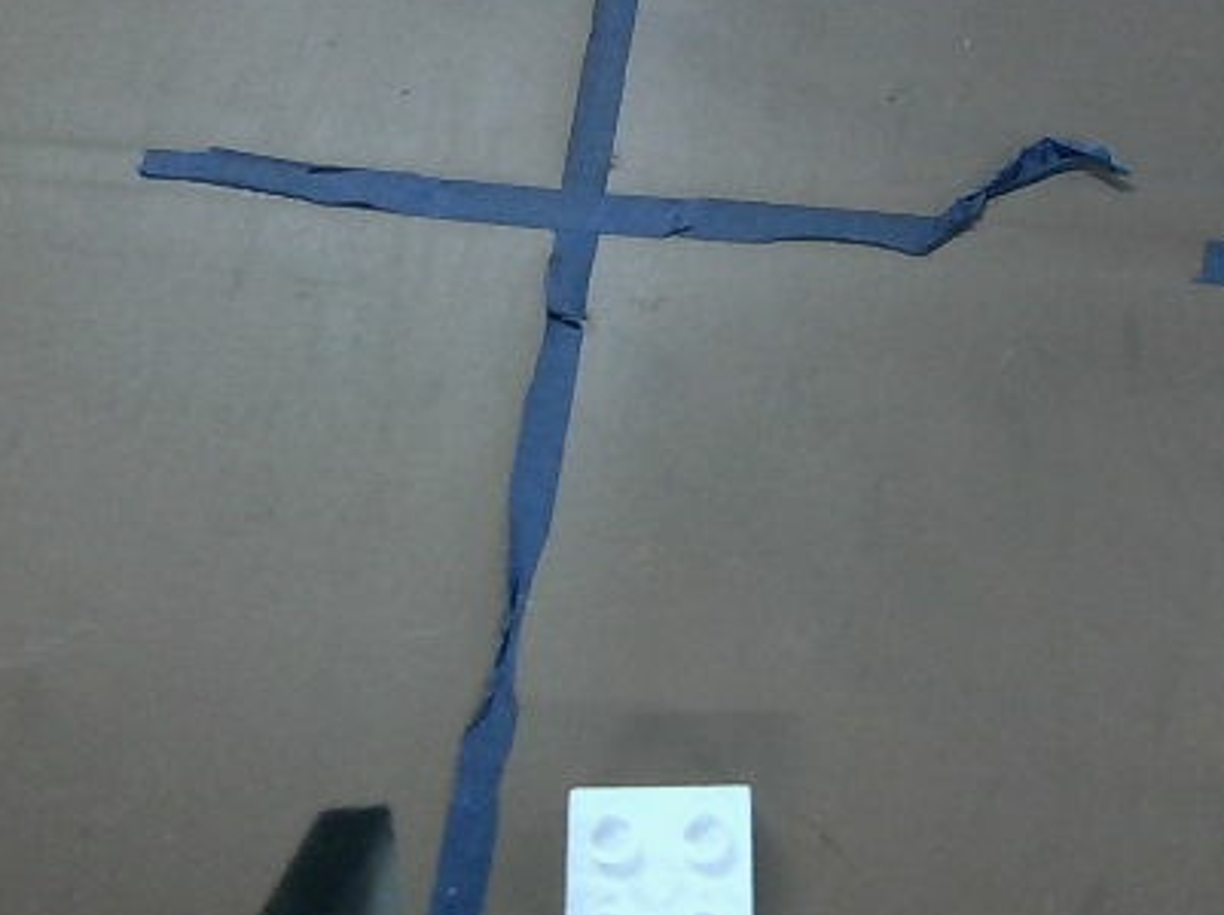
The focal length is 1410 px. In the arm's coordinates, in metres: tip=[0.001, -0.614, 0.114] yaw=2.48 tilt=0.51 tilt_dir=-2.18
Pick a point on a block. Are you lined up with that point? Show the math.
Block: pixel (657, 858)
Where the gripper would land: (804, 884)
Gap right in the picture ≈ -0.025 m
Gap up in the picture ≈ 0.005 m
Picture right, in the arm's axes = (cos(yaw), sin(yaw)) = (cos(2.48), sin(2.48)) = (-0.789, 0.614)
Picture up, in the arm's axes = (-sin(yaw), cos(yaw)) = (-0.614, -0.789)
Move = gap right · picture right + gap up · picture up = -0.025 · (-0.789, 0.614) + 0.005 · (-0.614, -0.789) = (0.017, -0.019) m
Target = tip + move = (0.001, -0.614) + (0.017, -0.019) = (0.018, -0.633) m
Length of the move = √(0.017² + (-0.019)²) = 0.025 m
Lined up (within 0.02 m)? 0.025 ≥ 0.02, so no
